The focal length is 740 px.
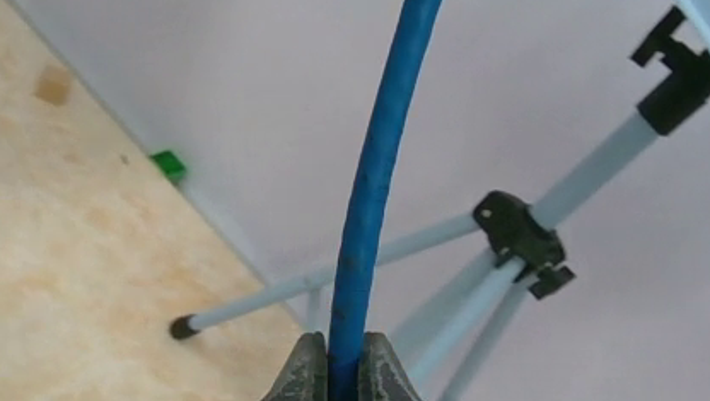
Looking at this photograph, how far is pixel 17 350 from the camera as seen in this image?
51.8 centimetres

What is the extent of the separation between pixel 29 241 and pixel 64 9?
33.2 centimetres

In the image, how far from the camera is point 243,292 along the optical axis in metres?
0.723

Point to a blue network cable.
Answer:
(386, 139)

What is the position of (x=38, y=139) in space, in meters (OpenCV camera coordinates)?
(-0.291, -0.056, 0.686)

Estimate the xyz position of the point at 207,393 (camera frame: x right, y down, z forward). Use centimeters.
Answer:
(-12.1, 15.9, 60.2)

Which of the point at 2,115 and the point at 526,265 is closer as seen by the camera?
the point at 526,265

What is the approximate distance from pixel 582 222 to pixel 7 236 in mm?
479

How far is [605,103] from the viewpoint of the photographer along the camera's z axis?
24.43 inches

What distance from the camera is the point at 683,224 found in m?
0.612

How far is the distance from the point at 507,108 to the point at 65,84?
0.440 metres

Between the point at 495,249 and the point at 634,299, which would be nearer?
the point at 495,249

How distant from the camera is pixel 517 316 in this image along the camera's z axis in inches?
27.00

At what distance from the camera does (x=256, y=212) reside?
2.549 feet

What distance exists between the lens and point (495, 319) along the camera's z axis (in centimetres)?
48.6

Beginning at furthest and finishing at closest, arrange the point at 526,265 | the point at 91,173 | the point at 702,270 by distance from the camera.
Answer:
the point at 91,173, the point at 702,270, the point at 526,265

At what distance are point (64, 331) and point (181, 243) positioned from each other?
0.181 m

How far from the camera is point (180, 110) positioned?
787 millimetres
